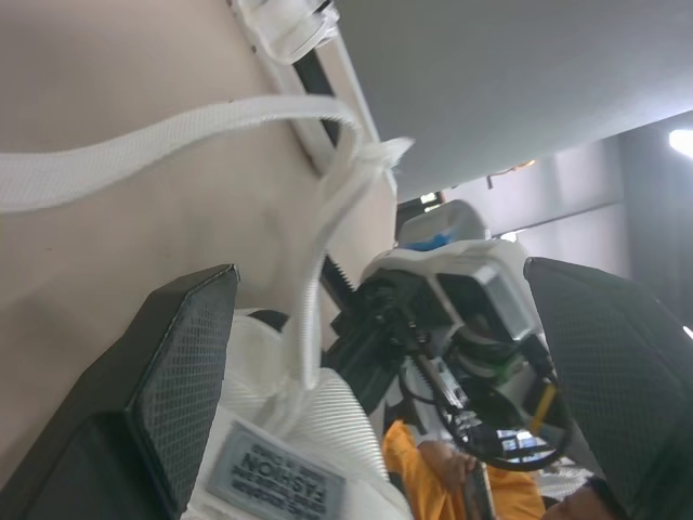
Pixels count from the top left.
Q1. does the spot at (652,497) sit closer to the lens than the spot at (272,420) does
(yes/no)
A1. Yes.

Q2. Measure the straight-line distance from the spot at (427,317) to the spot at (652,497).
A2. 0.158 meters.

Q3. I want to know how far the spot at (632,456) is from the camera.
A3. 0.066 meters.

